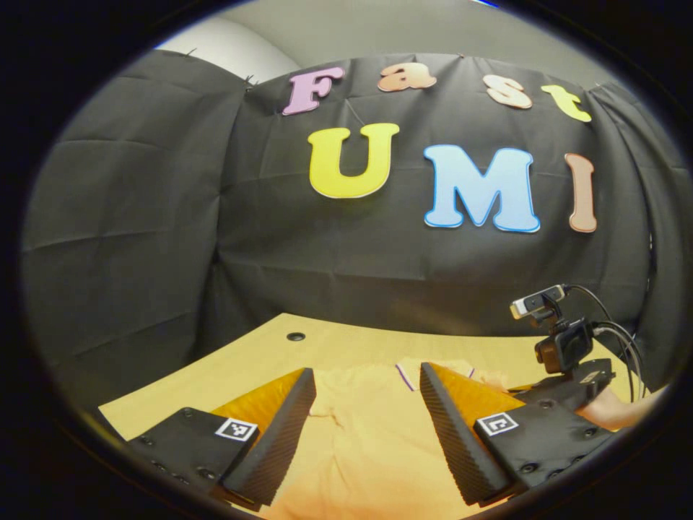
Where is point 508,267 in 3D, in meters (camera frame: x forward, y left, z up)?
(0.583, -0.496, -0.023)

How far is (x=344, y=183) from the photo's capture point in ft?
2.398

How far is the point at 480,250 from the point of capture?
0.607 meters

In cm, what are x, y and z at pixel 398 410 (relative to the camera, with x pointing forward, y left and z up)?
(32.7, -8.8, -31.0)

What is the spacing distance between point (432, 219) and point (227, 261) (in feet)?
2.781

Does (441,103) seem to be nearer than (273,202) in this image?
Yes

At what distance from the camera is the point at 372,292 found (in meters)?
0.738

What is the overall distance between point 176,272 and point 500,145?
1.322 m

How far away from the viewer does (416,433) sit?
0.260m

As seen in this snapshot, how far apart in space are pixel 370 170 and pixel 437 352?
2.148 ft

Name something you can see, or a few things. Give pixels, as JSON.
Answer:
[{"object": "pale wall", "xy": [219, 51]}]

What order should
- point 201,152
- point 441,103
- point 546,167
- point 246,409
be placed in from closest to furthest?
1. point 246,409
2. point 546,167
3. point 441,103
4. point 201,152

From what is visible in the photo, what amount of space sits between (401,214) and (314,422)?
0.656m

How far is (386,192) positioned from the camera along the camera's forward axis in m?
0.691

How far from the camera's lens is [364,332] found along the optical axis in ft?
2.235

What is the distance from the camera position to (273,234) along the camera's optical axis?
83.8cm

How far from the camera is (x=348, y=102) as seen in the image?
27.09 inches

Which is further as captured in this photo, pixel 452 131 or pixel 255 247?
pixel 255 247
